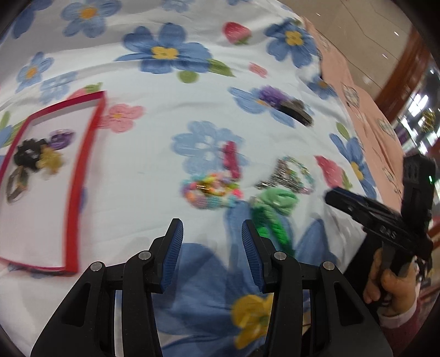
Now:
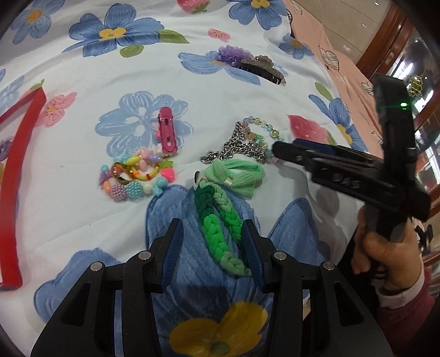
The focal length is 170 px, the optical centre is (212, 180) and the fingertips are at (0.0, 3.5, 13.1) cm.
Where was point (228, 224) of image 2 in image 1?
[275, 232]
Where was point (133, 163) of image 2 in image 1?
[209, 182]
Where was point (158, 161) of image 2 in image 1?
[228, 183]
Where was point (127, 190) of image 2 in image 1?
[209, 201]
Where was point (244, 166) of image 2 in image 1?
[286, 194]
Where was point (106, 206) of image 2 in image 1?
[190, 211]
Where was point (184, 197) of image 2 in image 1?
[249, 210]
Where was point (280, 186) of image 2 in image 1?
[306, 209]
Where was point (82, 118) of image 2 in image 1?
[155, 133]
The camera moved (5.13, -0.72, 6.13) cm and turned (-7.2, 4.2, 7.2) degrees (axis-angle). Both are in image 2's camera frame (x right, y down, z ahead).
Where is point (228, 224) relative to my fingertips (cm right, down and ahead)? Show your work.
Match in image 1: (275, 232)
Lens distortion: too large to triangulate
Depth by eye: about 12.2 cm
Right of the camera: about 1.2 cm
Down from the camera: about 3.3 cm
From the fingertips = (right, down, depth) - fingertips = (1.2, 3.3, 12.2) - (0.0, 3.5, 13.1) = (1.2, -0.2, -0.9) cm
Between the fingers? yes
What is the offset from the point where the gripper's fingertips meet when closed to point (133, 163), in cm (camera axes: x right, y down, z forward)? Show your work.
Match in image 1: (209, 182)
Lens distortion: too large to triangulate
Depth by eye: about 13.8 cm
Right of the camera: about -7.0 cm
Down from the camera: about -1.5 cm
From the fingertips = (right, down, depth) - fingertips = (-7.0, -1.5, 13.8) - (0.0, 3.5, 13.1) = (-7.0, -5.0, 0.7) cm
Between the fingers? no
